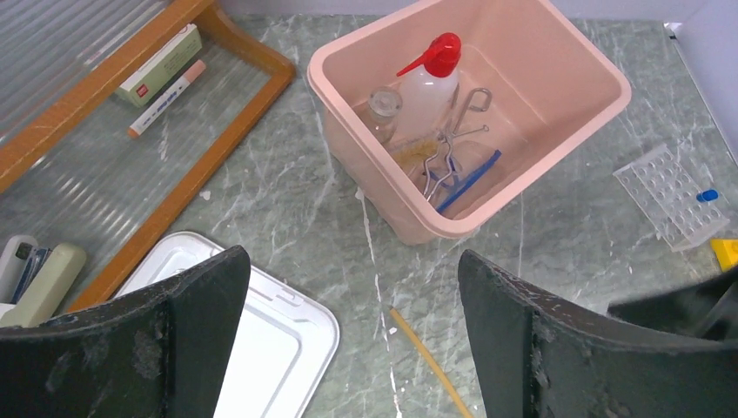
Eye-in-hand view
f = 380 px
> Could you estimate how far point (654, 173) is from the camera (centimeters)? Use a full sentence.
The distance from the camera to point (654, 173) is 51.6 cm.
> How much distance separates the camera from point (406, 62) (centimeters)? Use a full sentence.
The distance between the lens and point (406, 62) is 44.1 cm.
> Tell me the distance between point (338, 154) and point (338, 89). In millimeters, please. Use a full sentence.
Taking depth into account, point (338, 154) and point (338, 89) are 76 mm apart.
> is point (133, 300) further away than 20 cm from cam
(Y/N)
N
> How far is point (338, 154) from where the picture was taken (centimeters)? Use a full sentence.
Along the camera's viewing axis, point (338, 154) is 43.2 cm out.
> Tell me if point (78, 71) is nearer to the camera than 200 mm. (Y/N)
N
